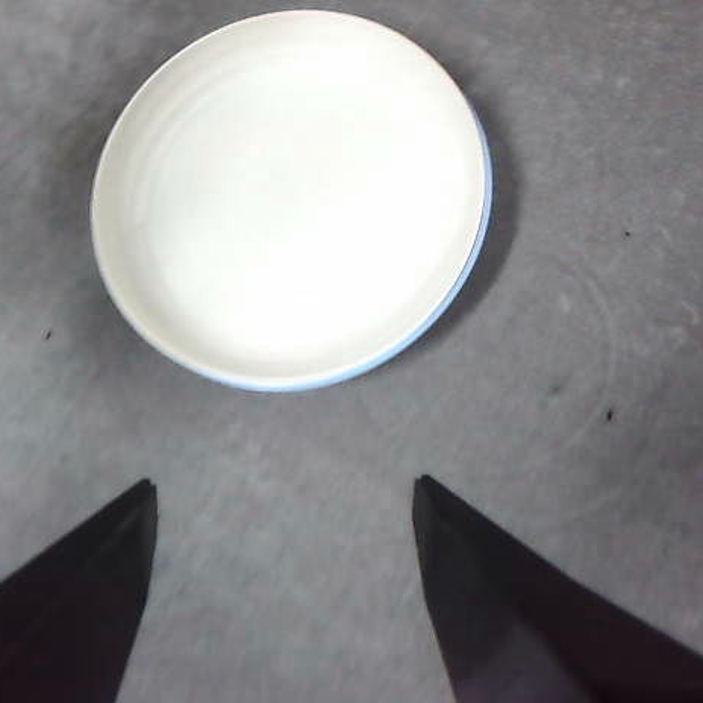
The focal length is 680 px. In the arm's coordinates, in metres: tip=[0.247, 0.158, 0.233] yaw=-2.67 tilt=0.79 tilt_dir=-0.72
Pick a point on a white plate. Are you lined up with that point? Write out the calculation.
White plate: at (291, 194)
Where the gripper would land if lowered vertically: (439, 554)
Error right in the picture: about -0.063 m
Error up in the picture: about 0.186 m
Picture right, in the arm's axes = (cos(yaw), sin(yaw)) = (cos(-2.67), sin(-2.67)) = (-0.891, -0.454)
Picture up, in the arm's axes = (-sin(yaw), cos(yaw)) = (0.454, -0.891)
Move = error right * picture right + error up * picture up = -0.063 * (-0.891, -0.454) + 0.186 * (0.454, -0.891) = (0.141, -0.137) m
New position = tip + move = (0.247, 0.158) + (0.141, -0.137) = (0.388, 0.021) m
Distance to move = sqrt(0.141^2 + (-0.137)^2) = 0.197 m
Lined up (within 0.02 m)? 0.197 >= 0.02, so no
